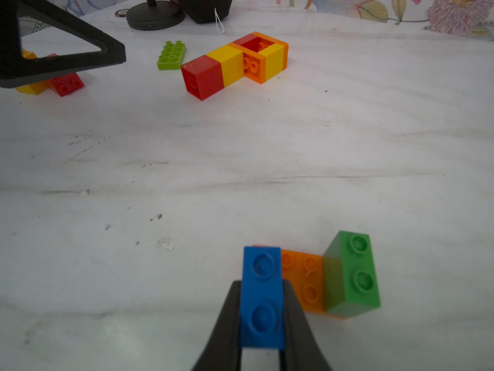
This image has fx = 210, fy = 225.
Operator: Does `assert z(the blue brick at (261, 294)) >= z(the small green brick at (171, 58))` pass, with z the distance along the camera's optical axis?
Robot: no
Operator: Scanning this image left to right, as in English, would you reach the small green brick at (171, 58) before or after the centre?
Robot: before
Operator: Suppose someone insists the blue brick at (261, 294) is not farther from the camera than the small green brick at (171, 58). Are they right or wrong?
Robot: right
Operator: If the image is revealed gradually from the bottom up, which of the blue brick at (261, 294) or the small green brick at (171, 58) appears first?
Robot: the blue brick
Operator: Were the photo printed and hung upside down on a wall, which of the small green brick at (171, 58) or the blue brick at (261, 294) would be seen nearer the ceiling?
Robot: the blue brick
